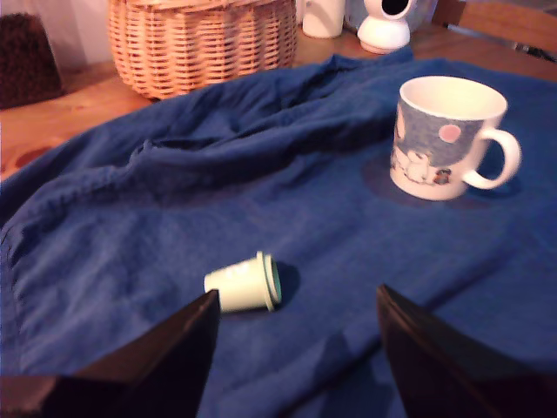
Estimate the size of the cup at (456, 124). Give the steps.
Actual size ≈ 10.4 cm
Opposite edges: (456, 77), (456, 196)
Apparent size = 196 - 77 = 119 px
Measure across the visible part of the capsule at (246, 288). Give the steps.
Actual size ≈ 3.0 cm
Opposite edges: (235, 264), (255, 309)
Apparent size = √((255 - 235)² + (309 - 264)²) = 49 px
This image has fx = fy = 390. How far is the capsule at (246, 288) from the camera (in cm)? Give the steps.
Depth = focal length · actual size / apparent size = 390 · 3.0 / 49 = 23.9 cm
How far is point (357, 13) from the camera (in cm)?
66.1
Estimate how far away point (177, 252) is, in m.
0.284
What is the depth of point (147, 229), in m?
0.299
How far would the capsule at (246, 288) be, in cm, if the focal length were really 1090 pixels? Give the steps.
Depth = focal length · actual size / apparent size = 1090 · 3.0 / 49 = 66.7 cm
